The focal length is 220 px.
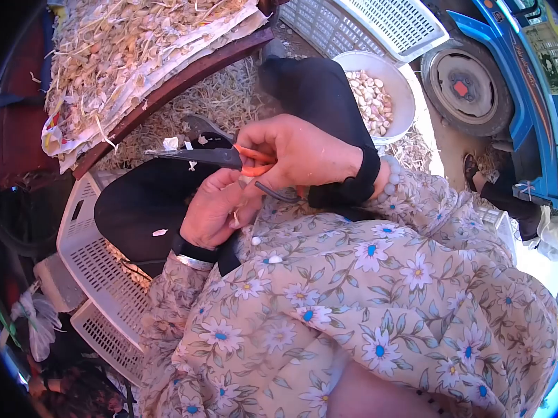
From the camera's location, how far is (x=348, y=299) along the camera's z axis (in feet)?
0.46

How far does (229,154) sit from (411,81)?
96.2cm

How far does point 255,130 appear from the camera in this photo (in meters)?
0.20

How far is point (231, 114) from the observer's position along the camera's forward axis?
2.059 feet

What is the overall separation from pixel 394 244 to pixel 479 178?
118.3 centimetres

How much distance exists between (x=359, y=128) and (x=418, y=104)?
69.0cm

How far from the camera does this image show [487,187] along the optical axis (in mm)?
699

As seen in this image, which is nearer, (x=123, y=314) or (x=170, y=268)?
(x=170, y=268)

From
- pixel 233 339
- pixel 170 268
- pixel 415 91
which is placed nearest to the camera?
pixel 233 339

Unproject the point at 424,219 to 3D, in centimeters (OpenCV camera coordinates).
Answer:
(15.6, 1.1, 19.3)

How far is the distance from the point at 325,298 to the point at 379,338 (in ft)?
0.18

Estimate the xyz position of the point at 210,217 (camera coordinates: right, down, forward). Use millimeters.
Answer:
(-78, 9, 235)

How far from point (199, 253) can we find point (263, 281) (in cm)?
13.0

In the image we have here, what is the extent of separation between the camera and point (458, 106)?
60.1 centimetres

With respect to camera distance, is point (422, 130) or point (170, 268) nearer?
point (170, 268)

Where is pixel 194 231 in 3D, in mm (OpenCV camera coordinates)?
(-102, 27, 242)

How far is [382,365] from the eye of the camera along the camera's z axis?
85 mm

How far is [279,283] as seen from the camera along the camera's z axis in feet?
0.50

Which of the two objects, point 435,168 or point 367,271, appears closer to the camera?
point 367,271

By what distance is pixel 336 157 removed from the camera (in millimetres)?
190

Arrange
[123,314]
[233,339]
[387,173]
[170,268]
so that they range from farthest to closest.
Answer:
[123,314]
[170,268]
[387,173]
[233,339]

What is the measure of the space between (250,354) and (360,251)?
10.6cm

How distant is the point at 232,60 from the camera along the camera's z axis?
45.3cm
